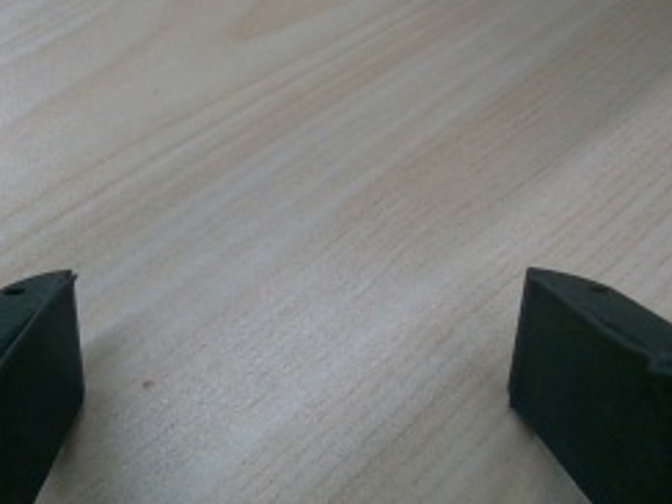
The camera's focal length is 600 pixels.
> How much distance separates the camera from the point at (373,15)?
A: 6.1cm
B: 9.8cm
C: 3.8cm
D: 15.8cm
D
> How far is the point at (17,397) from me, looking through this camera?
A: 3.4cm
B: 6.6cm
B
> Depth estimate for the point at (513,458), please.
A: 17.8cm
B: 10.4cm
B
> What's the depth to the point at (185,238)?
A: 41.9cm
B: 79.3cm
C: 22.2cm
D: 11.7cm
D
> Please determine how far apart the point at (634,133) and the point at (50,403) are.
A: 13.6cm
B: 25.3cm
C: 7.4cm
A
